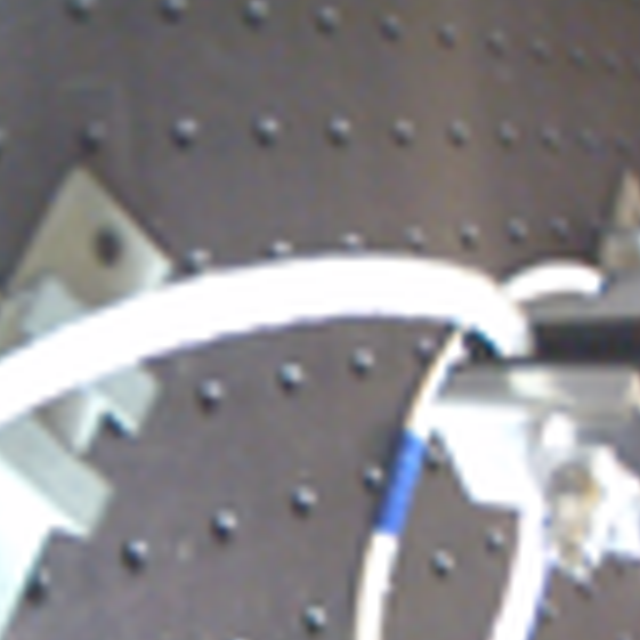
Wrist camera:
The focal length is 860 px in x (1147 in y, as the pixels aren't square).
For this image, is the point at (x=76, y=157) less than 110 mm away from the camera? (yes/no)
no

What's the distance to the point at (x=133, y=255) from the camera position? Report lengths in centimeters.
Looks like 20.0 cm.

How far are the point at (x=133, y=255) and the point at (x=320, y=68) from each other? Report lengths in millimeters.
Looks like 74 mm.

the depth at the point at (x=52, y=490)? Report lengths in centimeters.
That's 15.9 cm.

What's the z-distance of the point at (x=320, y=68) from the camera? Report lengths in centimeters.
Estimated at 24.3 cm.

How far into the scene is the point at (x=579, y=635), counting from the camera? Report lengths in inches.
I'd estimate 12.0 in.

